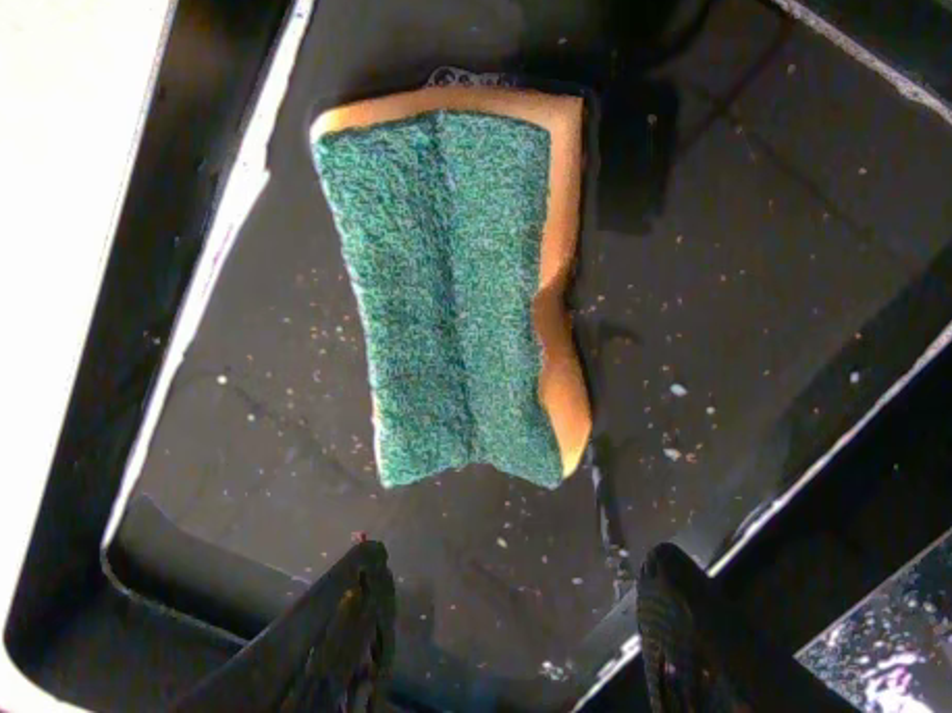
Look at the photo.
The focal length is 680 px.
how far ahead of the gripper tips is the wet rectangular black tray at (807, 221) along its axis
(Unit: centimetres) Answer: 8.8 cm.
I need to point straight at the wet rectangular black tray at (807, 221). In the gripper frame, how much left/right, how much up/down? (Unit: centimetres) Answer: 7.1 cm right, then 2.7 cm up.
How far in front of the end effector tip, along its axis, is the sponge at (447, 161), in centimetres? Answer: 5.9 cm.
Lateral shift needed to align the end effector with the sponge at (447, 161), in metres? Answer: 0.012 m left.
